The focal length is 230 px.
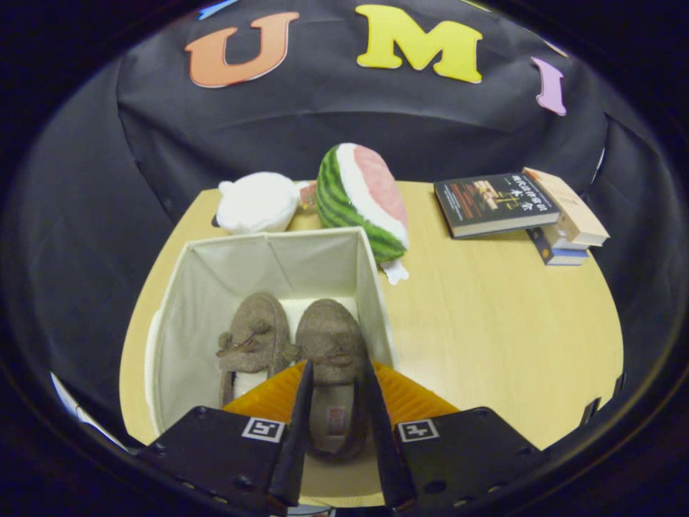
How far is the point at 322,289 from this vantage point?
0.311 m

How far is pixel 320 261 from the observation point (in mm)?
261

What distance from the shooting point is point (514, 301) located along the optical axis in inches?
13.01

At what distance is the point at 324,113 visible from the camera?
20.03 inches

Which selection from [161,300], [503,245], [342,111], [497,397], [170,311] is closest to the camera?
[170,311]

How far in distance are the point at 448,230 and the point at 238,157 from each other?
63.9 cm

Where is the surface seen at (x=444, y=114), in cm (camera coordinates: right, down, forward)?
(28.3, -47.7, 48.9)

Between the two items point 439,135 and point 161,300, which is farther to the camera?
point 439,135

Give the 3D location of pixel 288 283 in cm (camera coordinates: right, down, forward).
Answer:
(-7.4, 3.7, 29.6)

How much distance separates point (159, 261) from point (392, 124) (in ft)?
2.430

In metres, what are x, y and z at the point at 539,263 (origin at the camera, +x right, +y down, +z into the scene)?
(0.444, 0.009, 0.387)

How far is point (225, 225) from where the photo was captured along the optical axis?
365 mm

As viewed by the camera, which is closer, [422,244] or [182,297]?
[182,297]

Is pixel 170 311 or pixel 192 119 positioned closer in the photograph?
pixel 170 311

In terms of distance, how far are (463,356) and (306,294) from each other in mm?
253

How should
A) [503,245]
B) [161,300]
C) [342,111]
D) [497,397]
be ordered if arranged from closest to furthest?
[497,397] < [161,300] < [503,245] < [342,111]

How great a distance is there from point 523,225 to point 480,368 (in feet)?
1.107

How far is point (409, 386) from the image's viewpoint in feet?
0.328

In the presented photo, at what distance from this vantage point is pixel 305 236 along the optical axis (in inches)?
8.97

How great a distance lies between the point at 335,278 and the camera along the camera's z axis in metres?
0.293

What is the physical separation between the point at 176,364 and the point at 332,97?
70.1 cm

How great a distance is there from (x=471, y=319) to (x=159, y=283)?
2.023 feet

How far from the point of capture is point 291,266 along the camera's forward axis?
266mm
